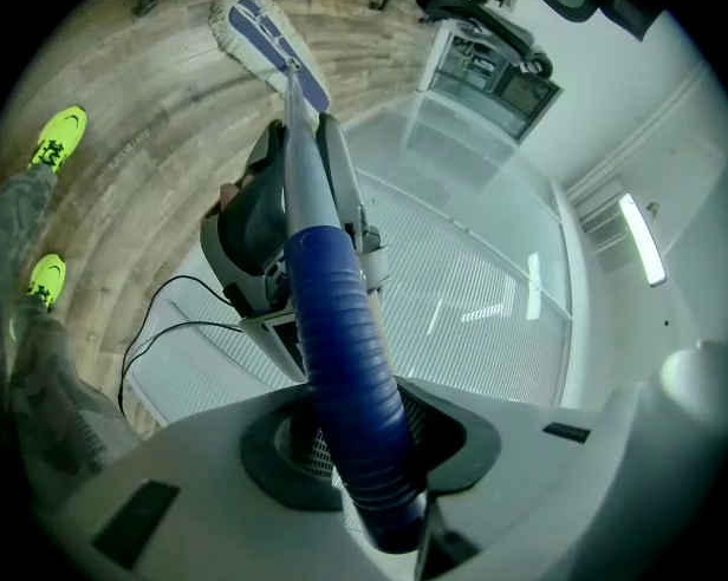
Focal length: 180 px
Q1. What depth would a depth sensor at the camera report for the spot at (420, 148)? [centimetres]
A1. 124.8

Q2. Depth reading at the spot at (225, 165)? [centimetres]
A2. 66.9

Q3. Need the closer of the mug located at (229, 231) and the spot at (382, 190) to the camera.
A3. Not in frame

